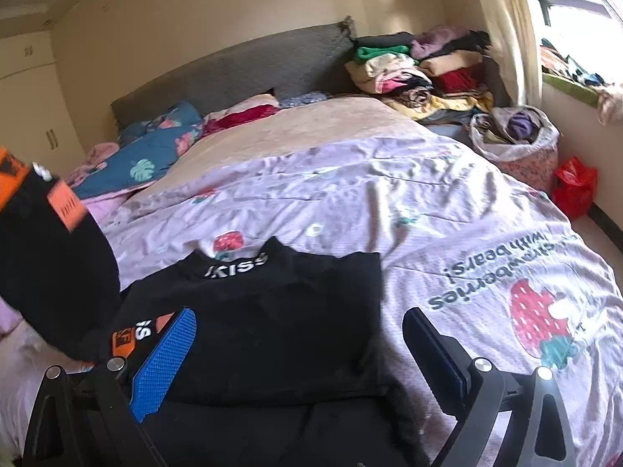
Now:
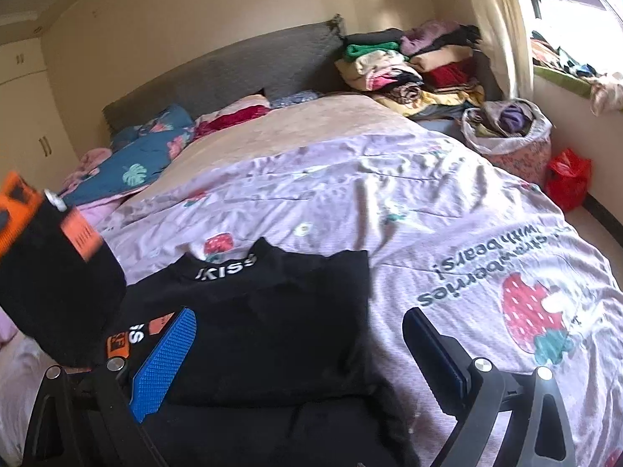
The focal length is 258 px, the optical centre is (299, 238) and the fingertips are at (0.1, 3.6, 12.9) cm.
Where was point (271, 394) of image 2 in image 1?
[281, 394]
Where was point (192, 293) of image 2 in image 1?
[201, 291]
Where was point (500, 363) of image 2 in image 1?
[506, 366]
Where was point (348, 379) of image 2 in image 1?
[361, 380]
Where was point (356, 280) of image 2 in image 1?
[368, 282]
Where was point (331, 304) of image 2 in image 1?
[344, 305]
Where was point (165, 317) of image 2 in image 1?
[168, 315]
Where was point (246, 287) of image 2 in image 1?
[257, 286]
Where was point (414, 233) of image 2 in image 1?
[425, 236]
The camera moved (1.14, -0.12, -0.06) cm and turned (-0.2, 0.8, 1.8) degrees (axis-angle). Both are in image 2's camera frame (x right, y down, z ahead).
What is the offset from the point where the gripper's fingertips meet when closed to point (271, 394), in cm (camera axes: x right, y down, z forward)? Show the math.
Match in image 1: (281, 394)
Lens distortion: too large to triangulate
Depth ≈ 20.0 cm
Right of the camera ≈ -2.5 cm
Down from the camera ≈ 14.0 cm
Offset = (right, down, depth) - fingertips = (-2.5, 14.0, 20.0) - (0.1, 3.6, 12.9) = (-2.6, 10.4, 7.1) cm
If I closed now, would that point be between the fingertips? no
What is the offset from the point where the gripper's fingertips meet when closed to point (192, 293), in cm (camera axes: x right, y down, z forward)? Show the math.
Match in image 1: (201, 291)
Lens distortion: small
With the camera's turn undone = (201, 291) rotated by (0.2, -0.8, -1.8) degrees = (199, 293)
Parallax in x = 199 - 192 = 7 px, too small to triangulate
Depth ≈ 32.1 cm
Right of the camera ≈ -14.3 cm
Down from the camera ≈ 7.4 cm
Offset = (right, down, depth) - fingertips = (-14.3, 7.4, 32.1) - (0.1, 3.6, 12.9) = (-14.4, 3.8, 19.2) cm
If I closed now, would that point be between the fingertips? no
